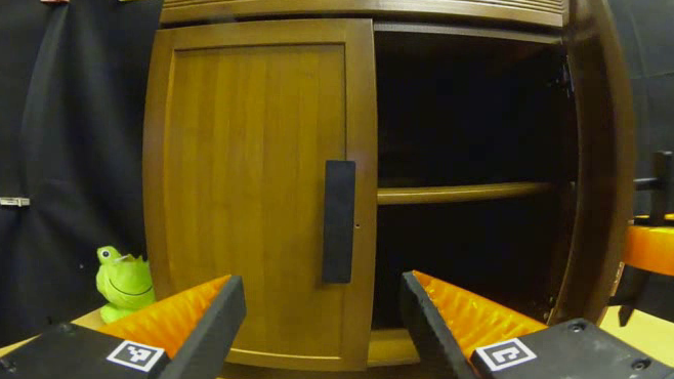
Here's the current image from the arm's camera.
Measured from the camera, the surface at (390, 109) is 72.4 cm away.
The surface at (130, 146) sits 80.2 cm from the camera.
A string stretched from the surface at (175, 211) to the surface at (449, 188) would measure 33.4 cm.
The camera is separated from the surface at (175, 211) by 37.0 cm.
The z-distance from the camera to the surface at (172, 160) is 36.0 cm.
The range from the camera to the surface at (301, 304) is 39.8 cm.
